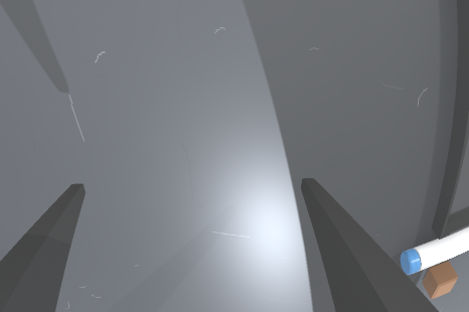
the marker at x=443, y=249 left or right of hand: right
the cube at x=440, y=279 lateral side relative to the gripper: right
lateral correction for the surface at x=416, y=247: right
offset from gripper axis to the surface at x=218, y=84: 1.1 cm right, 3.0 cm up
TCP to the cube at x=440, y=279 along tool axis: 0.7 cm
